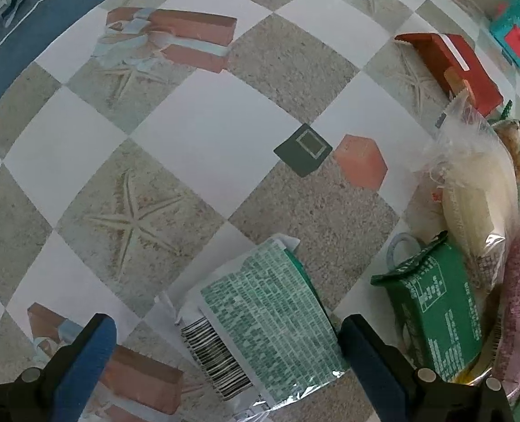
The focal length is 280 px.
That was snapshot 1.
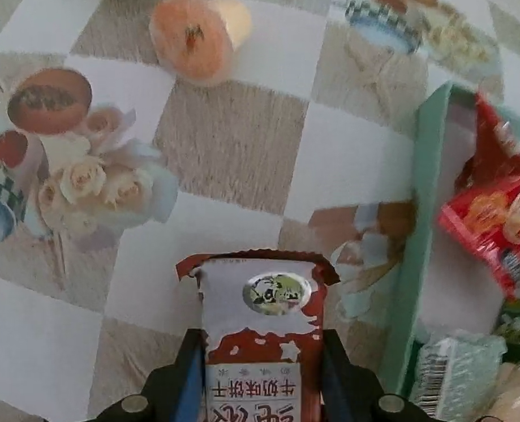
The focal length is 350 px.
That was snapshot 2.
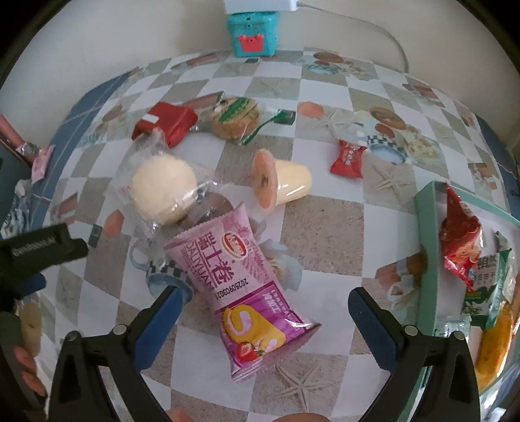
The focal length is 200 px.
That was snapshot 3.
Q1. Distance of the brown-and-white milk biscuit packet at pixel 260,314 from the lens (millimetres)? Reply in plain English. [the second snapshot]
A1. It's 103 mm away.

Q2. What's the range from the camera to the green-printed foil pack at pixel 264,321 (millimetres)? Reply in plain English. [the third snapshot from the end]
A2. About 95 mm.

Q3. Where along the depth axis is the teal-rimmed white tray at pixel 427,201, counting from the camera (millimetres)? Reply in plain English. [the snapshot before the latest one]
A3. 136 mm, roughly.

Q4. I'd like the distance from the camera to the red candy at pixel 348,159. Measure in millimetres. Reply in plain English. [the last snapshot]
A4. Its depth is about 156 mm.

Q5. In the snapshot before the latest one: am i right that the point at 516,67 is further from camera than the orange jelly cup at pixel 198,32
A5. yep

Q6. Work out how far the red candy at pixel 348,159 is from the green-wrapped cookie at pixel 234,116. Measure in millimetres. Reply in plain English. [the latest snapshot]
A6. About 110 mm.

